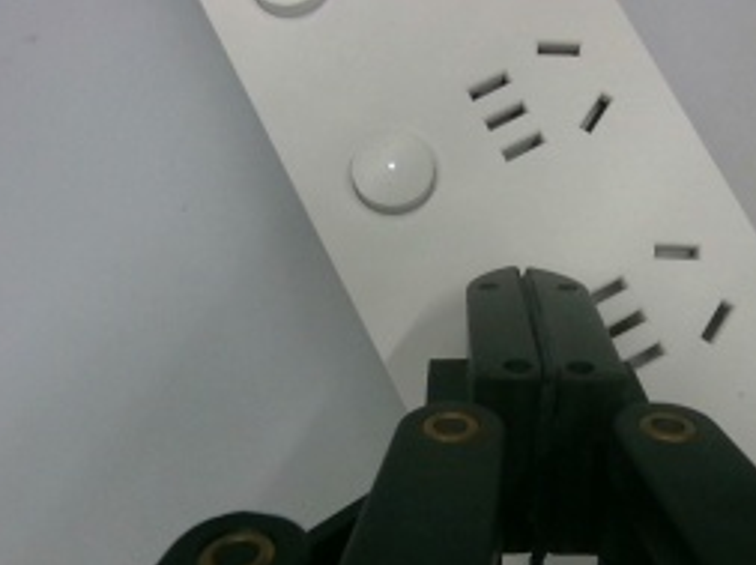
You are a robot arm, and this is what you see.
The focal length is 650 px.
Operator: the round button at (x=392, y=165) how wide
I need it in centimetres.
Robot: 1.4 centimetres
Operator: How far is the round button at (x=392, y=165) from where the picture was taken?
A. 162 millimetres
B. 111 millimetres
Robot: B. 111 millimetres
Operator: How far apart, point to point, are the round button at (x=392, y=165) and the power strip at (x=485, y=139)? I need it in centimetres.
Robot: 1.7 centimetres
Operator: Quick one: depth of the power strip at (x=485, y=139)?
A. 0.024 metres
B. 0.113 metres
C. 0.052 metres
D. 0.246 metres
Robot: B. 0.113 metres
